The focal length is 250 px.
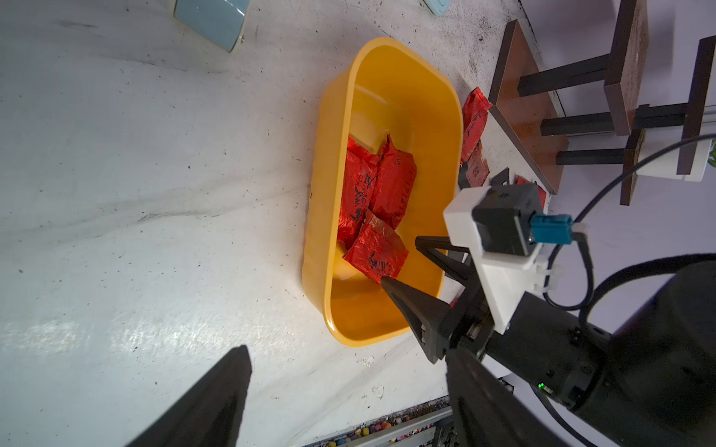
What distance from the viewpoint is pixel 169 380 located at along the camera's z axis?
19.1 centimetres

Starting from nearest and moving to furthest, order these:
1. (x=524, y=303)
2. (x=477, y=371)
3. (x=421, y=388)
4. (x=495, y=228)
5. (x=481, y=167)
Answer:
(x=477, y=371) → (x=495, y=228) → (x=524, y=303) → (x=421, y=388) → (x=481, y=167)

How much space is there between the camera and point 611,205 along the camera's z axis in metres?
0.653

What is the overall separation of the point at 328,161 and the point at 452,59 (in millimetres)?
288

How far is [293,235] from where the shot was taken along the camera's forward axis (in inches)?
9.46

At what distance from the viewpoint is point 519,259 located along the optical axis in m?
0.146

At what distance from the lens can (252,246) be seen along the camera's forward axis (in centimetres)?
21.7

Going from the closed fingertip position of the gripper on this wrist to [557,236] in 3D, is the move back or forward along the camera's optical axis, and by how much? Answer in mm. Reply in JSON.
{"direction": "forward", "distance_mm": 44}

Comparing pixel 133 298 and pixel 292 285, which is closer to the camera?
pixel 133 298

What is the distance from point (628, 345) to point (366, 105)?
0.859 feet

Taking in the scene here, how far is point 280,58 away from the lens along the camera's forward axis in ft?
0.701

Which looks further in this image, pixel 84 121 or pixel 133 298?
pixel 133 298

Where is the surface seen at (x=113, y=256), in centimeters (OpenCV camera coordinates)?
(-15.5, 2.2, 16.3)

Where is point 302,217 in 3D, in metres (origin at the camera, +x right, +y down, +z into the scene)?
(-0.048, -0.002, 0.244)

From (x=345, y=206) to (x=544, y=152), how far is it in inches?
24.18

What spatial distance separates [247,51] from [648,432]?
34.3 centimetres

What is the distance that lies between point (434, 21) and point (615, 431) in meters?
0.406

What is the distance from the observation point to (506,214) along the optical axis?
0.136m

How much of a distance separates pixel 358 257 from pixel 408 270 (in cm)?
8.8

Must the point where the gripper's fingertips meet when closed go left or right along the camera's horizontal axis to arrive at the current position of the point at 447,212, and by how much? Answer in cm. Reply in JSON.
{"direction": "right", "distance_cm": 6.0}

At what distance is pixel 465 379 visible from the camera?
0.273 feet

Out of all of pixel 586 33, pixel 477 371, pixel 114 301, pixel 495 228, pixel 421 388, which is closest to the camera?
pixel 477 371

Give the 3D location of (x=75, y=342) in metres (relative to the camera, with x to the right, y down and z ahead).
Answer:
(-0.173, 0.072, 0.157)

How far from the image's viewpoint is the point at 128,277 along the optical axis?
0.169 meters

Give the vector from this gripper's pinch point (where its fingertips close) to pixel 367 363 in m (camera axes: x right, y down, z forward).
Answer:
(0.021, 0.123, 0.230)

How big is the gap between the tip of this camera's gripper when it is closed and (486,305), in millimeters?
139

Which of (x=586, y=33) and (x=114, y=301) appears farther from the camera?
(x=586, y=33)
